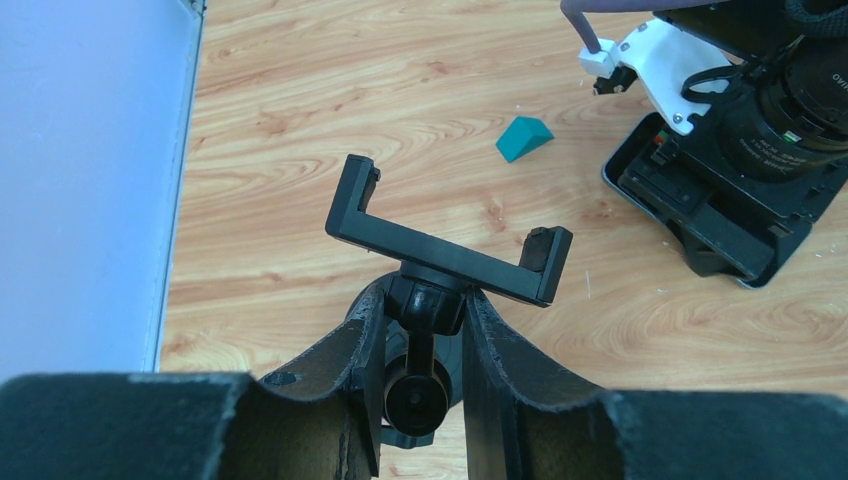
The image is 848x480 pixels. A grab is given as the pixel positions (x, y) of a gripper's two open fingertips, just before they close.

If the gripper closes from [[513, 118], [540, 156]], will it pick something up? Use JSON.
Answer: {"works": true}

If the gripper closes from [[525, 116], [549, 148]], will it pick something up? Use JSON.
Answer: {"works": true}

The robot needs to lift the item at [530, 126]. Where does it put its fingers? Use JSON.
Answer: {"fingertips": [[511, 119], [540, 155]]}

